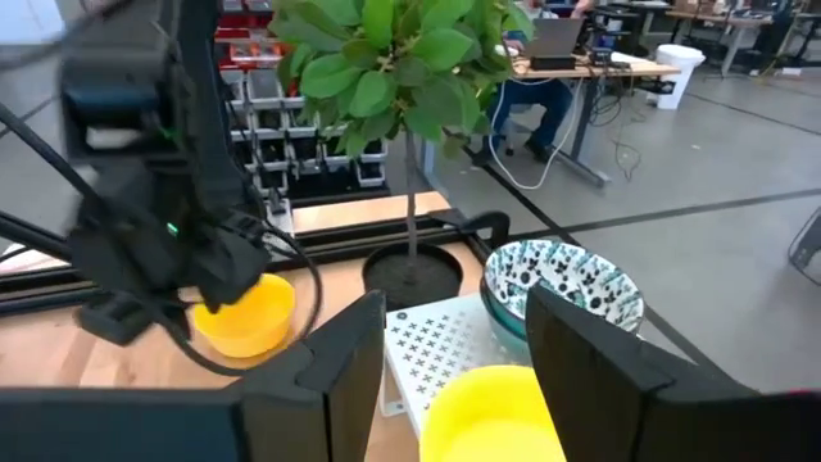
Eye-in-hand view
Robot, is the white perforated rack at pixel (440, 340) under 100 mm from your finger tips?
no

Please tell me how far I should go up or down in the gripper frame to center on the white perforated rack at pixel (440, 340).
155 mm down

